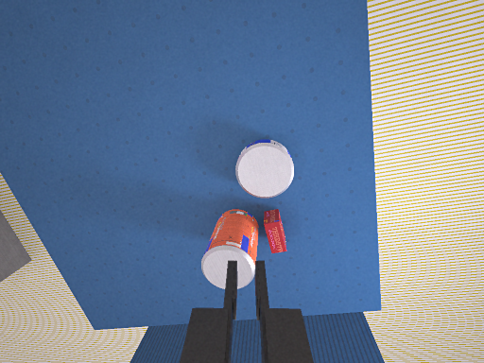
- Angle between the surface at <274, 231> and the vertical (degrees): 90
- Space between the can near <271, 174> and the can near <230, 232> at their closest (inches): 1.7
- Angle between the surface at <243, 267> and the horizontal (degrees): 0
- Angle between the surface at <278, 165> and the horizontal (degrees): 0
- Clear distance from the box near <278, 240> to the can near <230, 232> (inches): 0.6
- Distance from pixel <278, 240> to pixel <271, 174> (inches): 4.2
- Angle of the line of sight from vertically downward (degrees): 22
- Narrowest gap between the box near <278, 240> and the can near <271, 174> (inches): 1.4
